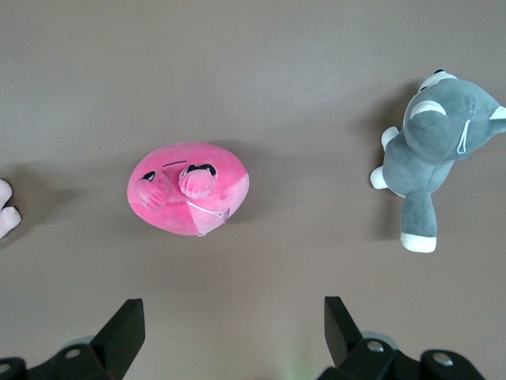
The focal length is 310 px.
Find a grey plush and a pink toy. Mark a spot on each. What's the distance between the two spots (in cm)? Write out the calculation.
Grey plush: pixel (435, 154), depth ≈ 42.8 cm
Pink toy: pixel (188, 199), depth ≈ 41.9 cm
Offset in the image plane ≈ 35.1 cm
Depth offset = 42.8 - 41.9 = 0.9 cm
Distance = √(offset in the image plane² + depth offset²) = √(35.1² + 0.9²) = 35.1 cm
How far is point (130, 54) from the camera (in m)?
0.510
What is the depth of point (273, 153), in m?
0.551
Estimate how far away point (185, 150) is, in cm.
44.4
